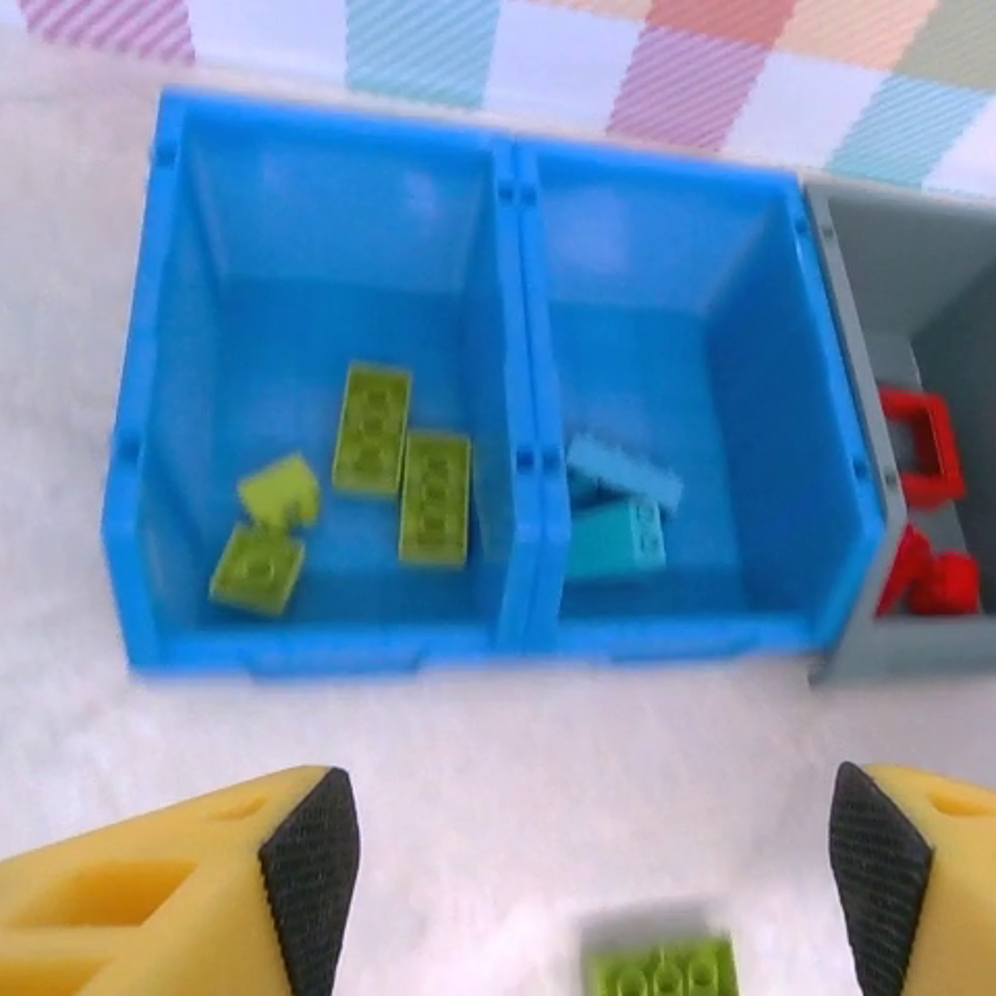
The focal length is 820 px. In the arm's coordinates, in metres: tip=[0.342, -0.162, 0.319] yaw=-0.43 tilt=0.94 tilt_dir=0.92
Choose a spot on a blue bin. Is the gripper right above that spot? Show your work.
Blue bin: pixel (328, 633)
Spot straight below the gripper: (391, 871)
Gap right in the picture ≈ -0.037 m
Gap up in the picture ≈ 0.086 m
Picture right, in the arm's axes = (cos(yaw), sin(yaw)) = (cos(-0.43), sin(-0.43)) = (0.909, -0.417)
Picture up, in the arm's axes = (-sin(yaw), cos(yaw)) = (0.417, 0.909)
Move = gap right × picture right + gap up × picture up = -0.037 × (0.909, -0.417) + 0.086 × (0.417, 0.909) = (0.002, 0.094) m
Target = tip + move = (0.342, -0.162) + (0.002, 0.094) = (0.344, -0.068) m
Length of the move = √(0.002² + 0.094²) = 0.094 m
Lined up (within 0.02 m)? 0.094 ≥ 0.02, so no
